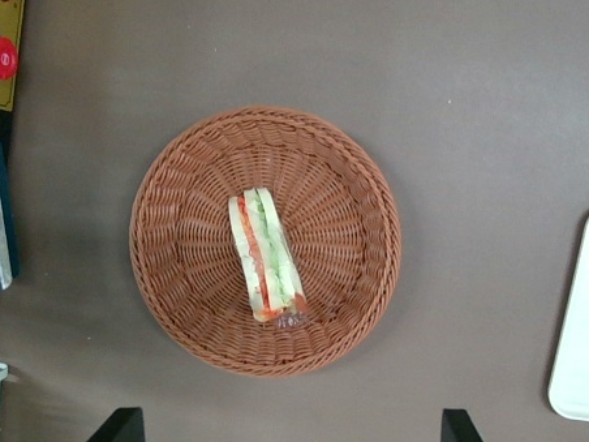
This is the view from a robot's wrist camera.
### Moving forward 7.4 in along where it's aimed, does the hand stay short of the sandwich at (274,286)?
Yes.

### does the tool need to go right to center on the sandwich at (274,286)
No.

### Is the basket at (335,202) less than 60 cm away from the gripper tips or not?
Yes.

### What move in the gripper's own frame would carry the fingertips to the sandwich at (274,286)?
1.7 in left, 1.3 in down, 12.8 in forward.

